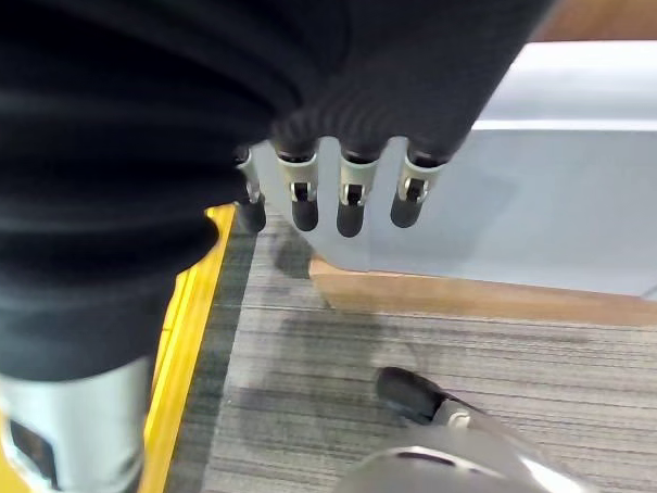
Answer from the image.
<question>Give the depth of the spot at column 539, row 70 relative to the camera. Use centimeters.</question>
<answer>Roughly 13.9 cm from the viewpoint.</answer>
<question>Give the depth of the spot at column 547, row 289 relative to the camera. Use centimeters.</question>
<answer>Roughly 39.9 cm from the viewpoint.</answer>
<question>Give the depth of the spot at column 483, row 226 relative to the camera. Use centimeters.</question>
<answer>Roughly 25.6 cm from the viewpoint.</answer>
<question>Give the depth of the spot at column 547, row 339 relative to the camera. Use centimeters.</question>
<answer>Roughly 52.6 cm from the viewpoint.</answer>
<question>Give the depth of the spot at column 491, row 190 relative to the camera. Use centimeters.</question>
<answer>Roughly 20.5 cm from the viewpoint.</answer>
